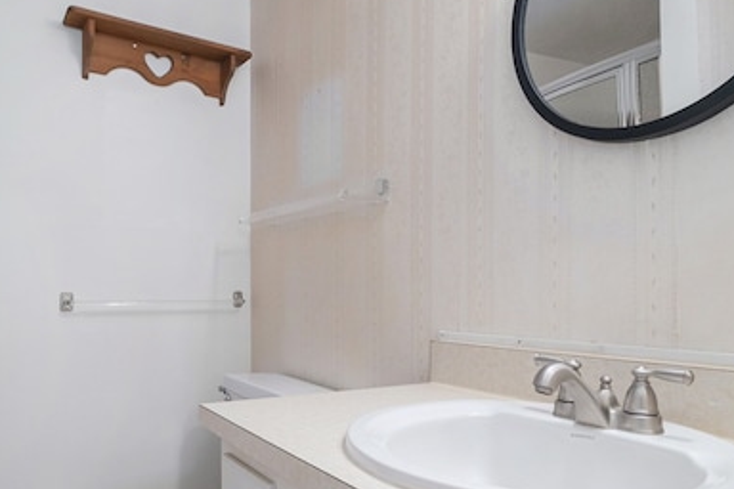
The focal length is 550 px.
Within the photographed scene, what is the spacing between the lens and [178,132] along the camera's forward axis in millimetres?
1990

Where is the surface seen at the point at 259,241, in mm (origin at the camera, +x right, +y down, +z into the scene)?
(-421, -7, 2074)

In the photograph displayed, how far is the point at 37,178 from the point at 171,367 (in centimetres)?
77

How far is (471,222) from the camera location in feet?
4.10

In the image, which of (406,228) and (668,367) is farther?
(406,228)

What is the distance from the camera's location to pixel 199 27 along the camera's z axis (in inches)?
82.5

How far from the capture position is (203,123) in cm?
206

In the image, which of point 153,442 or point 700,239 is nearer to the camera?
point 700,239

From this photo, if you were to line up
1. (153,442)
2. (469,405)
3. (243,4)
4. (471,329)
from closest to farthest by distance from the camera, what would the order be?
1. (469,405)
2. (471,329)
3. (153,442)
4. (243,4)

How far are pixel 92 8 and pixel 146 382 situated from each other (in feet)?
4.27

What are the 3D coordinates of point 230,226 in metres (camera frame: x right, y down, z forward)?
(-0.54, -0.07, 2.09)

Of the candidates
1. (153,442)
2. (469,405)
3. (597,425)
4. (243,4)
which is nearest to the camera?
(597,425)

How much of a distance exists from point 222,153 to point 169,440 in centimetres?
109

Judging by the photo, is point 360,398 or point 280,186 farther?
point 280,186

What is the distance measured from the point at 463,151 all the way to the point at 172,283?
46.4 inches

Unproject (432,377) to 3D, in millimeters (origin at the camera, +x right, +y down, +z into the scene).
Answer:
(148, 309, 1257)

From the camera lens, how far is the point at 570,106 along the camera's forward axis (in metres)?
1.07

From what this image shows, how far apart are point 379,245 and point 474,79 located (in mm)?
479

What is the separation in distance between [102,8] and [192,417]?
57.9 inches

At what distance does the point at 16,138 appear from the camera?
1.66 meters

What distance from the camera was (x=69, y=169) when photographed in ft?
5.73

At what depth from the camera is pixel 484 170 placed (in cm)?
123

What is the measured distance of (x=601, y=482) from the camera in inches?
31.0
